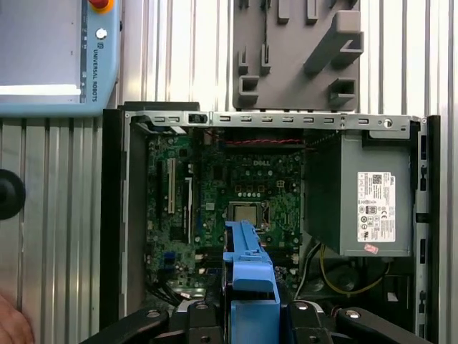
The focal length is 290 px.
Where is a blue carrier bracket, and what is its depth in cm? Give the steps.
Location: (255, 313)
Endpoints: (232, 284), (275, 280)
Size in pixels = √((275 - 232)² + (284 - 280)²) = 43 px
Real size ≈ 2.0 cm
Depth = focal length × real size / size in pixels = 290 × 2.0 / 43 = 13.5 cm
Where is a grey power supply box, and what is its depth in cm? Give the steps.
Location: (358, 193)
Endpoints: (359, 132), (359, 256)
Size in pixels = 256 - 132 = 124 px
Real size ≈ 13.7 cm
Depth = focal length × real size / size in pixels = 290 × 13.7 / 124 = 32.0 cm
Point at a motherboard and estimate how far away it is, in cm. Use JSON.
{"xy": [207, 182], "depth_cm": 45.2}
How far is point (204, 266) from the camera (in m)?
0.434
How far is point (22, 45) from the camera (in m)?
0.438
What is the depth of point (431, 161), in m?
0.302
